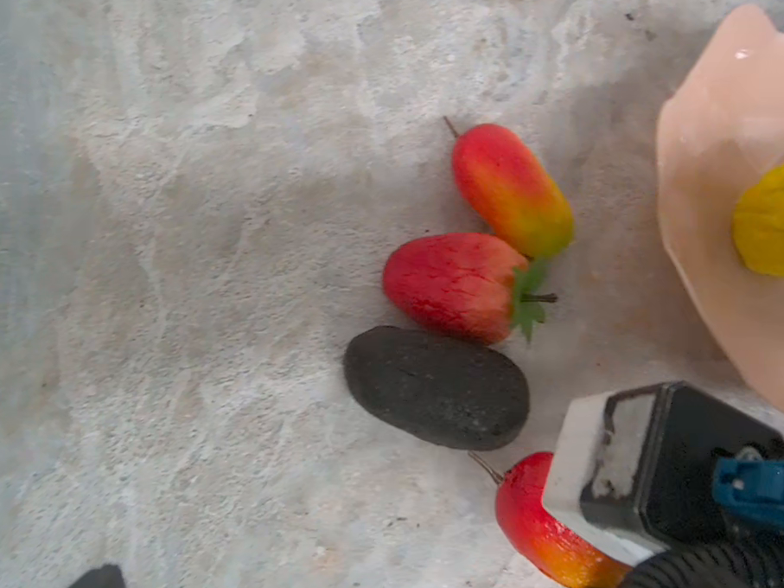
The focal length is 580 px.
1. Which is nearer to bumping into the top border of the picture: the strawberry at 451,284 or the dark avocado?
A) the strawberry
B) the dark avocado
A) the strawberry
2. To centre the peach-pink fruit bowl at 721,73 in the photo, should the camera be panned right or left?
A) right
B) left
A) right
